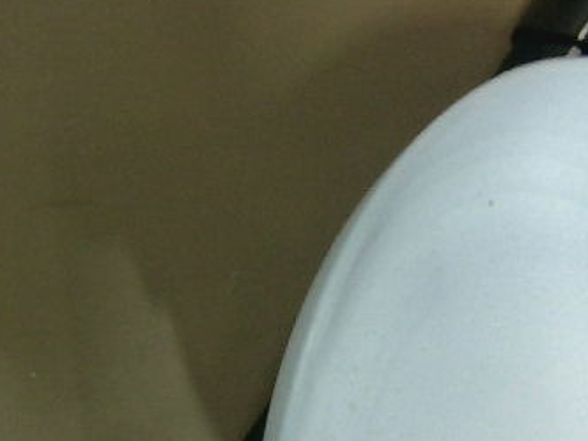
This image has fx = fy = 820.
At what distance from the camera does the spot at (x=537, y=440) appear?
22.0 centimetres.
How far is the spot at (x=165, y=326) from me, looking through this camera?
21.5 centimetres.
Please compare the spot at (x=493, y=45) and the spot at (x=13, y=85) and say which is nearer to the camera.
The spot at (x=13, y=85).
